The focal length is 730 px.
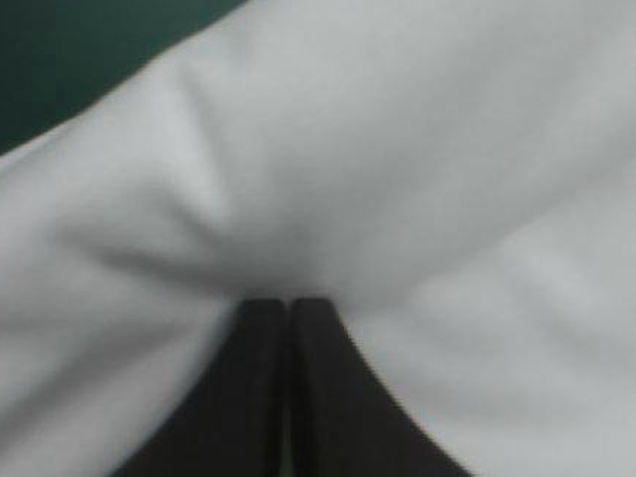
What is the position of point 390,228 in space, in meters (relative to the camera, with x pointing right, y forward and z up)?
(0.012, 0.121, 0.002)

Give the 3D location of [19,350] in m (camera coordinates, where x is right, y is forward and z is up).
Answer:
(-0.045, 0.111, -0.017)

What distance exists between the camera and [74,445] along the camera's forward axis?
0.117 m

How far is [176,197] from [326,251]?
0.088 feet

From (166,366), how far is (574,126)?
7.8cm

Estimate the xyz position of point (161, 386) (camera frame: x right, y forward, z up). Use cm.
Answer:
(-2.5, 11.8, -2.3)

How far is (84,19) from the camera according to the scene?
0.385 feet

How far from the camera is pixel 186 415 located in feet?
0.275

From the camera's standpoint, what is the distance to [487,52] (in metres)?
0.118

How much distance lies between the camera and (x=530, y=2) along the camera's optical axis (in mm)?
120

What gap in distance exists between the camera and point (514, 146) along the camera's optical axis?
0.405 ft

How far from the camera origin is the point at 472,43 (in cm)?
11.7

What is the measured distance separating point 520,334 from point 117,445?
69 mm

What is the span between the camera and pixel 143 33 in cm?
11.9

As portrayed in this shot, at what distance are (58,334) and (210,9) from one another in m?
0.058

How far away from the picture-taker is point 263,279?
11.9 centimetres

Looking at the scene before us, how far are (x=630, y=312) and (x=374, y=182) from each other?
0.172 feet

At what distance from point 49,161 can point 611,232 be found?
9.5 cm
